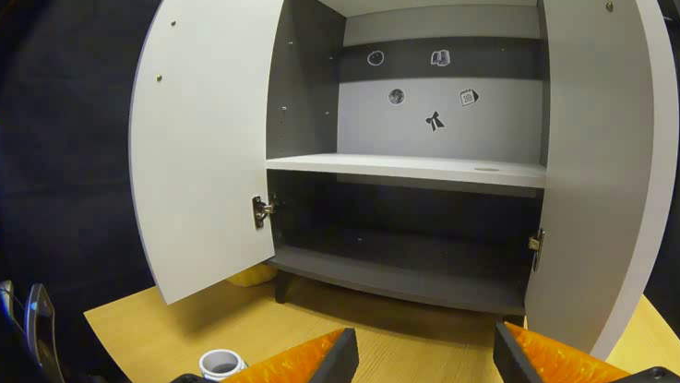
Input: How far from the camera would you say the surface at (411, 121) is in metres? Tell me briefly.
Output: About 0.635 m from the camera.
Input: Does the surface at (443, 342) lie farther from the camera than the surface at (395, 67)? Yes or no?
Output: No
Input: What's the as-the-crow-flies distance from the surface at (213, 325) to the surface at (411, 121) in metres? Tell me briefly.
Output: Around 0.684 m.
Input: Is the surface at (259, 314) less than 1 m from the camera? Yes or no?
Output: Yes
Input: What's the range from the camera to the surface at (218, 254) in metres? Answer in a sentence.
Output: The surface at (218, 254) sits about 0.461 m away.
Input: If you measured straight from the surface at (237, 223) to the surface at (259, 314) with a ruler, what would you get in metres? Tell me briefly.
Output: Somewhere around 0.256 m.
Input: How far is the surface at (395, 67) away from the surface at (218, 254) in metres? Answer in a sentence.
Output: I get 0.573 m.
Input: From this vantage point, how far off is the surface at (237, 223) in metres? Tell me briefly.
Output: Somewhere near 0.496 m.
